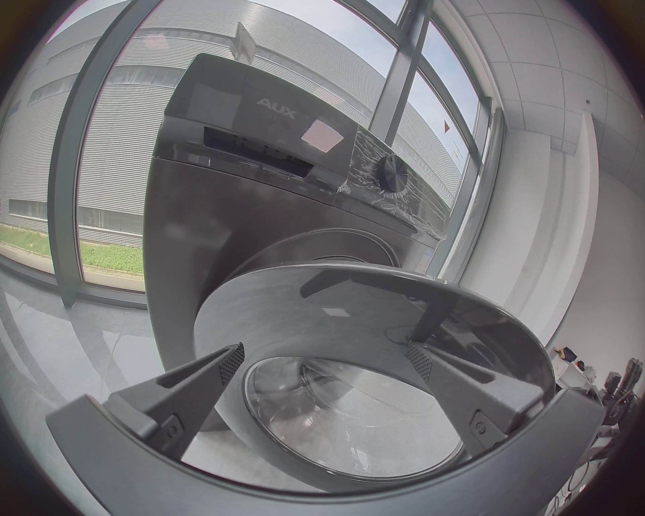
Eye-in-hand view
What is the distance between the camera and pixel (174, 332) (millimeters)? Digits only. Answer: 187
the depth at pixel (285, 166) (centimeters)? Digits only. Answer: 17.3
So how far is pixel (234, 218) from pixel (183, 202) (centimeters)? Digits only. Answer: 5.5
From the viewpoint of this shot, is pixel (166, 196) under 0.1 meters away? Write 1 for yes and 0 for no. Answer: 0
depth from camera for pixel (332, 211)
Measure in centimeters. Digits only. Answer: 22.5
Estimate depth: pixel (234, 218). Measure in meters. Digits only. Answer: 0.174
